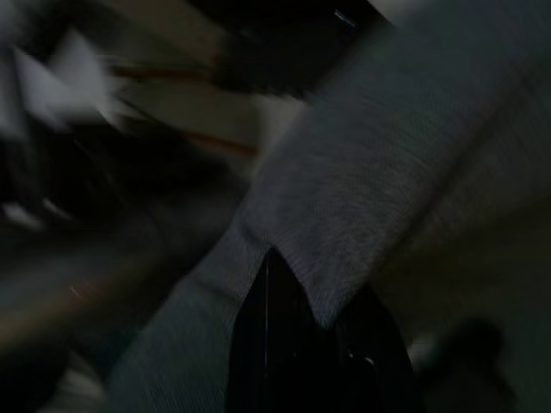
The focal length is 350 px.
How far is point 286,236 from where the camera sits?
0.087 metres

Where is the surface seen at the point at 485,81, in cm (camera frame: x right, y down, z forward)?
(4.8, -2.8, 8.0)

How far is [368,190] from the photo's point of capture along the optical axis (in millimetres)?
76

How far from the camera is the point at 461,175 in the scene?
0.087 meters

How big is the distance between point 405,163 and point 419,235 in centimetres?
1.7

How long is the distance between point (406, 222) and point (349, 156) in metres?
0.021

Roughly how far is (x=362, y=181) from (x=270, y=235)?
0.101 feet

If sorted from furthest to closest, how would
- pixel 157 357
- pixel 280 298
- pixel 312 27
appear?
pixel 312 27
pixel 157 357
pixel 280 298

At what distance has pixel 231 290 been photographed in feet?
0.370

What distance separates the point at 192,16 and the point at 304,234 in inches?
38.88

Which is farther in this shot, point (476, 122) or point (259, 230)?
point (259, 230)

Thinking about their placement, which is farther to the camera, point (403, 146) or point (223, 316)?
point (223, 316)

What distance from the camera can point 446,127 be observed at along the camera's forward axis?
0.248 feet

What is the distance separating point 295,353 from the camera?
2.58 inches

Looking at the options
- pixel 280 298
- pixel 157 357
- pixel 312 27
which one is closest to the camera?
pixel 280 298

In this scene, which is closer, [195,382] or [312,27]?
[195,382]

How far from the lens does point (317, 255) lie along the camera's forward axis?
7.6cm

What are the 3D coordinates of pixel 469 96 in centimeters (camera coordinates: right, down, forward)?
(4.4, -2.4, 7.8)

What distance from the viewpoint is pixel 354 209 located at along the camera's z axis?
0.076 meters

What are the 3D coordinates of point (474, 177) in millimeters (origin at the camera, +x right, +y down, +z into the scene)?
(53, -7, 93)

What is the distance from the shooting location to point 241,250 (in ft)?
0.392

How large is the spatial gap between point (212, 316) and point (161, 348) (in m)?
0.017
